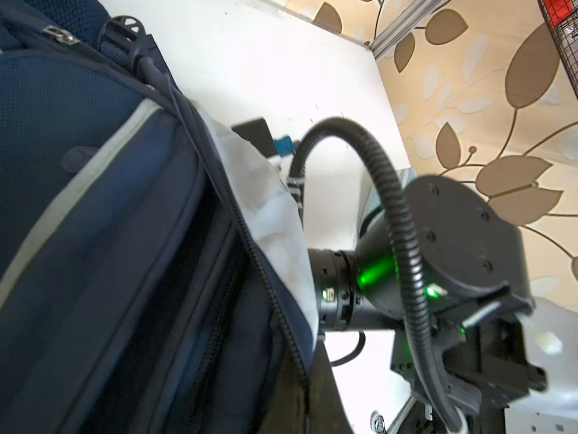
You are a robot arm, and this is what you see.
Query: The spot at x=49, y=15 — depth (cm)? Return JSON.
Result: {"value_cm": 18.0}
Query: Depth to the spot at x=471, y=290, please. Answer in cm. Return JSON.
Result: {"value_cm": 9.7}
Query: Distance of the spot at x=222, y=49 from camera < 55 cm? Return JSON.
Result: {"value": true}
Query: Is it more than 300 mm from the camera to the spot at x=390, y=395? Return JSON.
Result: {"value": true}
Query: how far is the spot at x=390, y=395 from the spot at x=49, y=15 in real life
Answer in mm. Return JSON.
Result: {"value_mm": 554}
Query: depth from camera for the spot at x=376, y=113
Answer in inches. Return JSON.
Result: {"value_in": 22.7}
